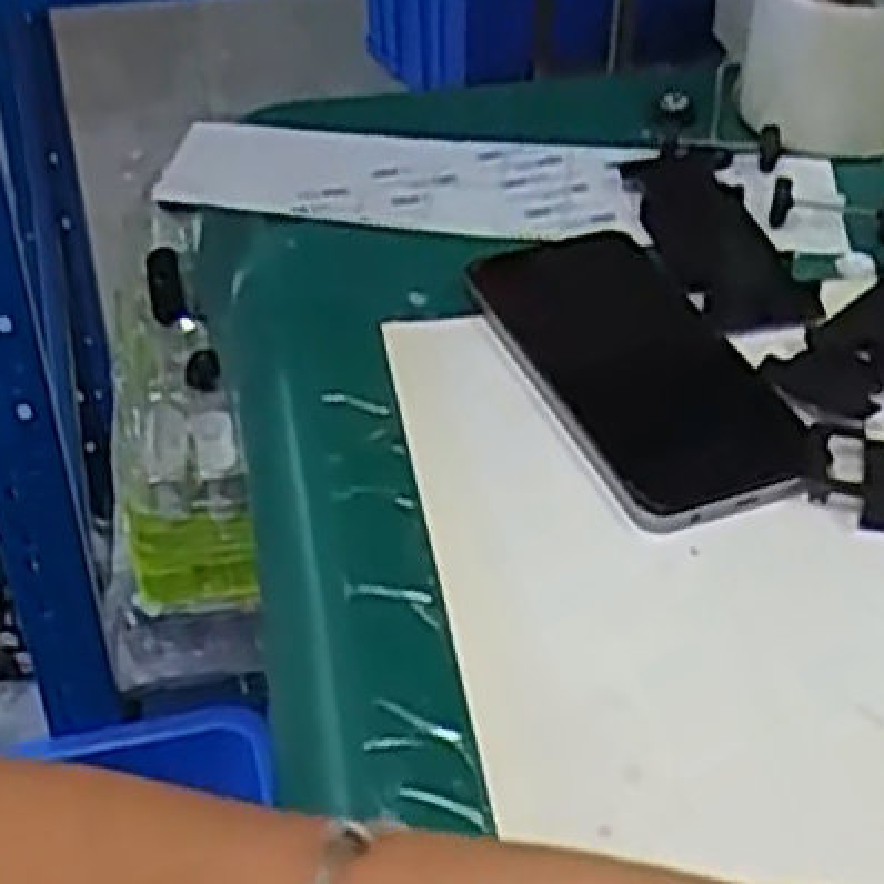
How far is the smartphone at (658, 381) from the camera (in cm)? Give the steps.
Edges: (544, 244), (741, 510)
Actual size across the view: about 12.4 cm
Size in pixels = sqrt((741 - 544)^2 + (510 - 244)^2) = 331 px
Focal length: about 1430 px
Distance from the camera = focal length * actual size / size in pixels = 1430 * 12.4 / 331 = 53.6 cm
